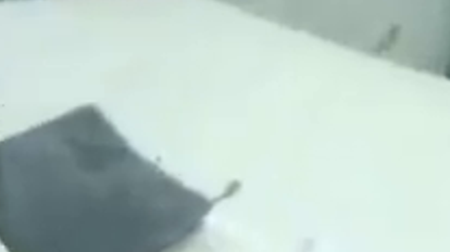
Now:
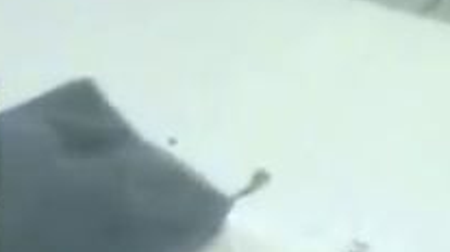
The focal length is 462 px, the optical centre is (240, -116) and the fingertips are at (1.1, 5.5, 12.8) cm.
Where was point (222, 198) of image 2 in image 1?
[204, 202]
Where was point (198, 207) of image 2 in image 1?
[182, 209]
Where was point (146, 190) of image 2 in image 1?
[135, 194]
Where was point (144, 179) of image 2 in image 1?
[134, 185]
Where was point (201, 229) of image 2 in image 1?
[183, 226]
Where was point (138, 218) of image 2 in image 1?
[127, 214]
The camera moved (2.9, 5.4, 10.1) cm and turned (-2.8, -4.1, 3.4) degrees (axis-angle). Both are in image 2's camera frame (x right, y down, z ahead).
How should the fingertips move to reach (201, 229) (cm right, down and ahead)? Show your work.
Match in image 1: (183, 226)
Lens distortion: too large to triangulate
Depth by eye ~ 23.4 cm
Right of the camera ~ -2.5 cm
Down from the camera ~ 22.1 cm
Offset = (right, down, depth) - fingertips = (-2.5, 22.1, 23.4) - (1.1, 5.5, 12.8) = (-3.6, 16.6, 10.6) cm
Is that point where the fingertips would close? no
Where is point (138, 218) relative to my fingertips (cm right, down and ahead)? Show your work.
Match in image 1: (127, 214)
Lens distortion: too large to triangulate
Depth by eye ~ 23.3 cm
Right of the camera ~ -6.6 cm
Down from the camera ~ 21.4 cm
Offset = (right, down, depth) - fingertips = (-6.6, 21.4, 23.3) - (1.1, 5.5, 12.8) = (-7.7, 15.9, 10.5) cm
Is that point where the fingertips would close? no
